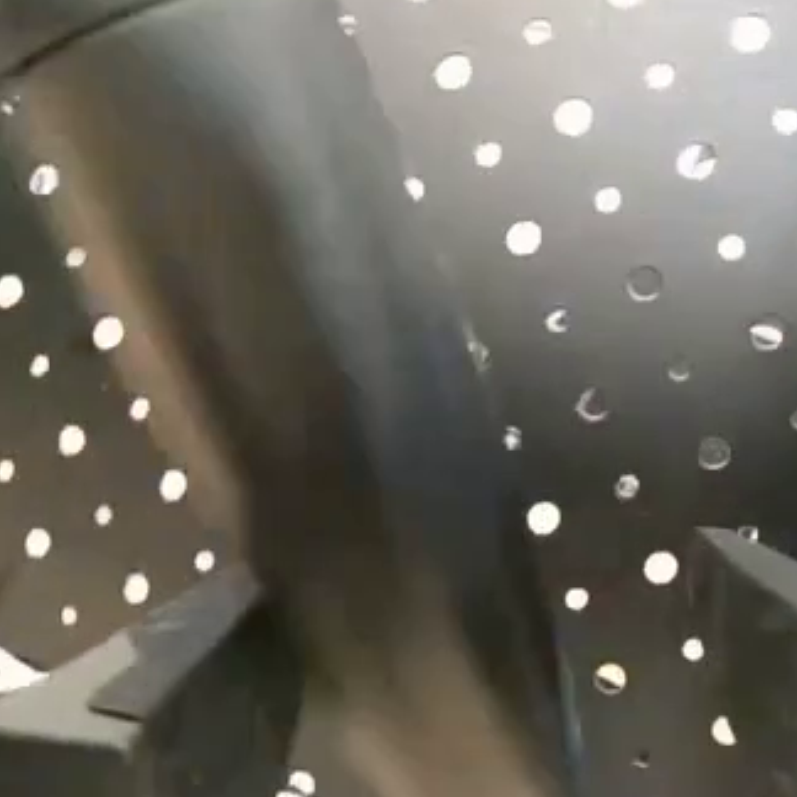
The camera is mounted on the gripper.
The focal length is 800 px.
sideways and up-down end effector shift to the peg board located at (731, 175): right 4.3 centimetres, up 4.8 centimetres
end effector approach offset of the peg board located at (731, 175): 4.9 centimetres
